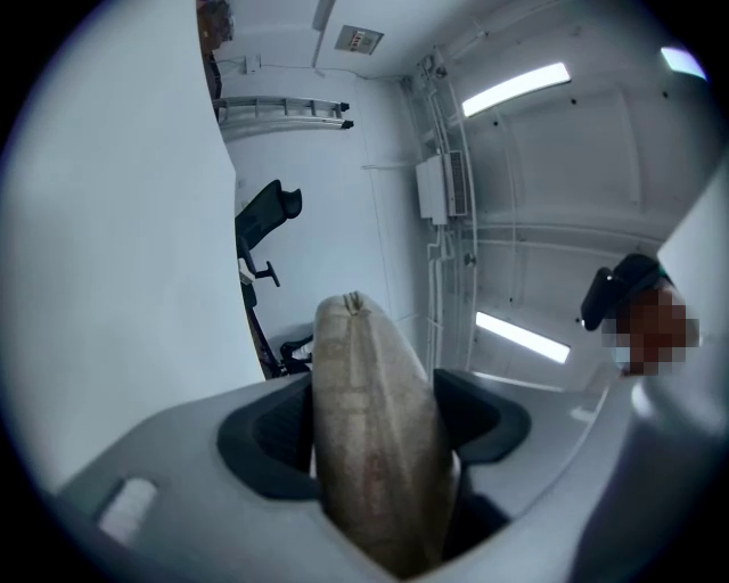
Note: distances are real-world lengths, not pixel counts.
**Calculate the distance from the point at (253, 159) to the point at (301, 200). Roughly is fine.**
1.2 m

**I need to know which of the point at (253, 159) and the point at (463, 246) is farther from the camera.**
The point at (463, 246)

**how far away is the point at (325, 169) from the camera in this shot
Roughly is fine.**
1.8 m

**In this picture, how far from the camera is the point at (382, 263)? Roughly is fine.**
2.4 m

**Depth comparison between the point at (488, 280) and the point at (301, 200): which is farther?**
The point at (488, 280)

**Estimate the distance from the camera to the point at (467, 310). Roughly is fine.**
2.6 m

